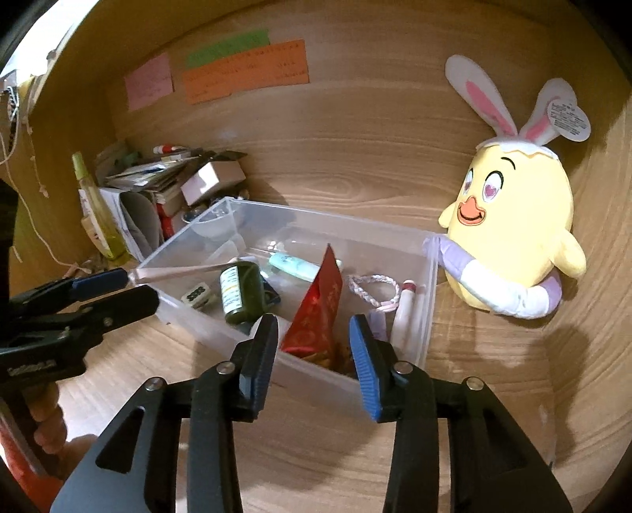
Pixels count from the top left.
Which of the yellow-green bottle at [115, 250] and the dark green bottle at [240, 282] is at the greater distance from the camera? yellow-green bottle
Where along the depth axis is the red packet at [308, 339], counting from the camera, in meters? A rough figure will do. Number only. 0.16
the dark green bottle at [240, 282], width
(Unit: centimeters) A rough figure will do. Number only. 4
